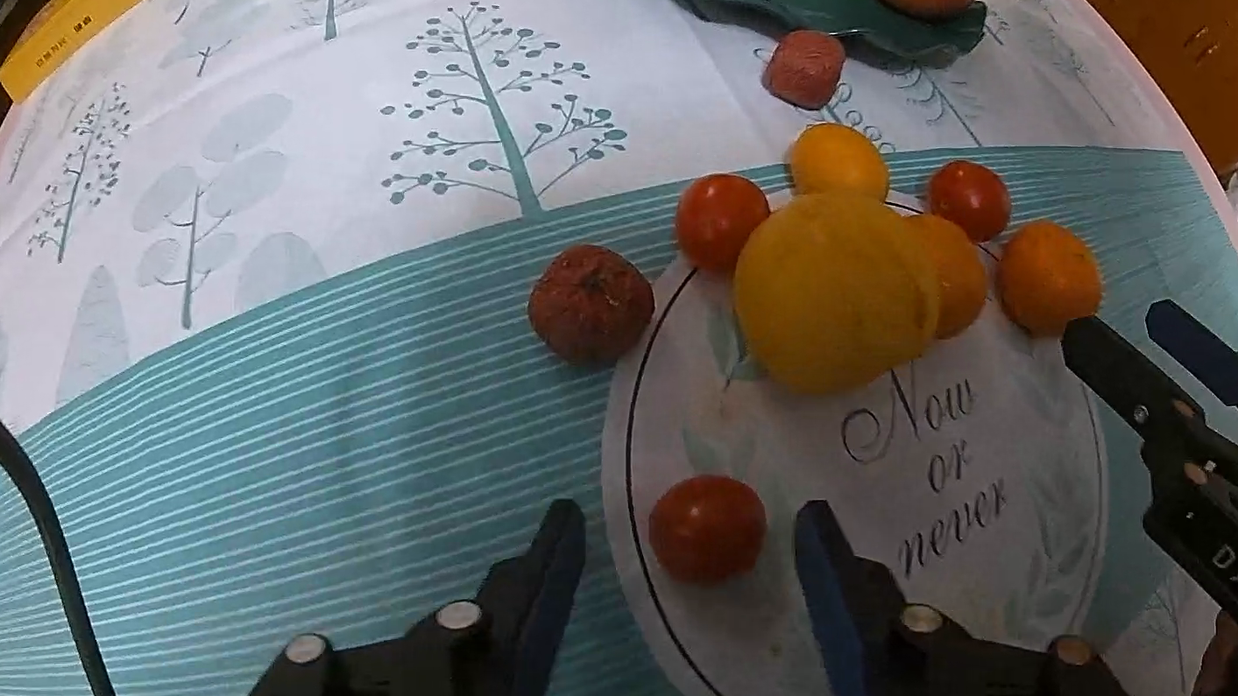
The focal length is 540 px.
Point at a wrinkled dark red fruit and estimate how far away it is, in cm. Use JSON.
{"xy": [591, 305], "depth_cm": 12.6}
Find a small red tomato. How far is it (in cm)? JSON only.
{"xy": [705, 528], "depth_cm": 11.9}
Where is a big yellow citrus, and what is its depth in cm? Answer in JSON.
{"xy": [831, 294], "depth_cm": 11.5}
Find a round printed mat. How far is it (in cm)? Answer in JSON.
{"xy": [949, 487], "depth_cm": 15.8}
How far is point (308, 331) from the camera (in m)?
0.133
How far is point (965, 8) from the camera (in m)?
0.219
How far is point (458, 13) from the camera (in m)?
0.181
